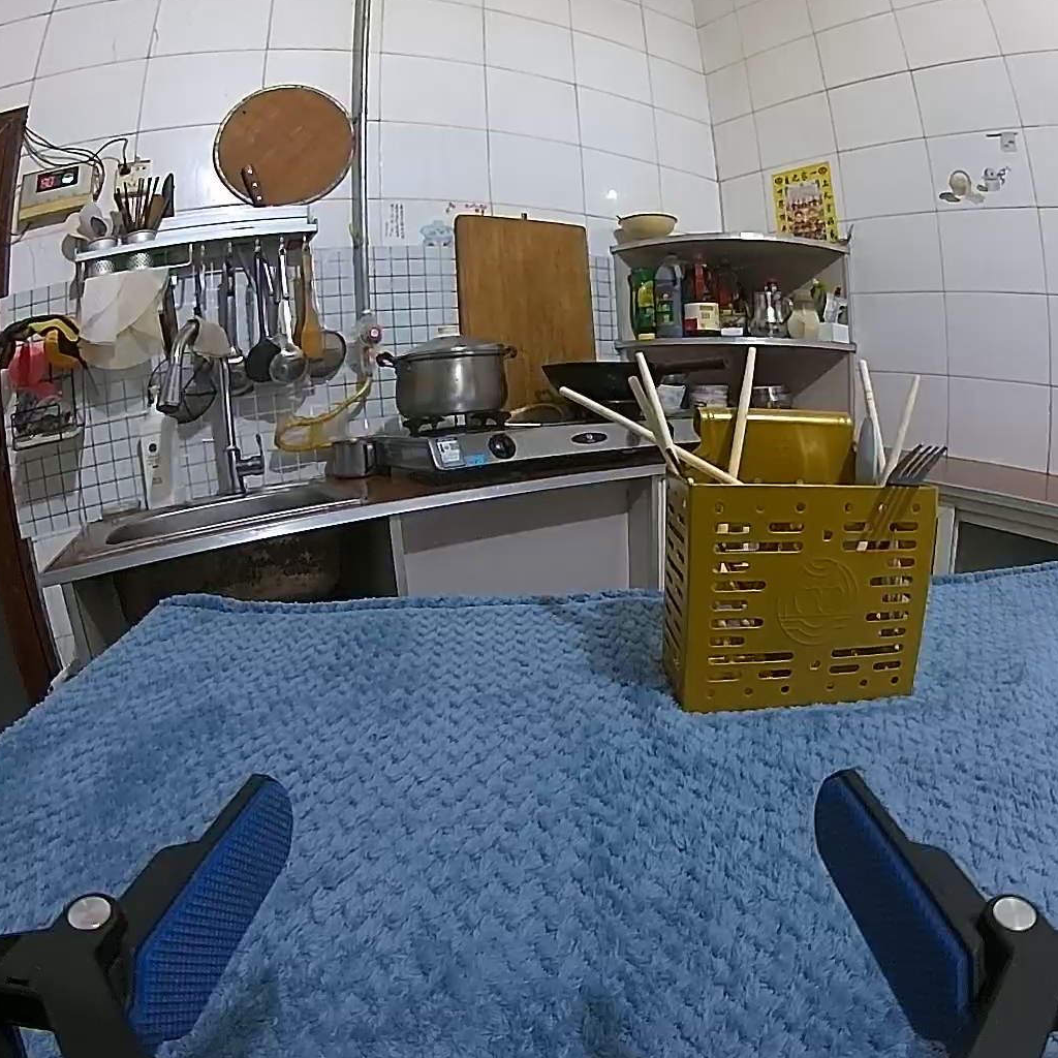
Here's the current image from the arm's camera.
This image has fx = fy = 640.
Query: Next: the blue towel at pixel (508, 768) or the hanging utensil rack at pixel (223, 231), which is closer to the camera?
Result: blue towel
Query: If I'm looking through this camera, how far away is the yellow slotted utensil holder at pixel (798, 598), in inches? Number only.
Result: 12.9
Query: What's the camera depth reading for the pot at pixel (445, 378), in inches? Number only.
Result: 48.9
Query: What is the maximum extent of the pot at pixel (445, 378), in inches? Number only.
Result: 9.2
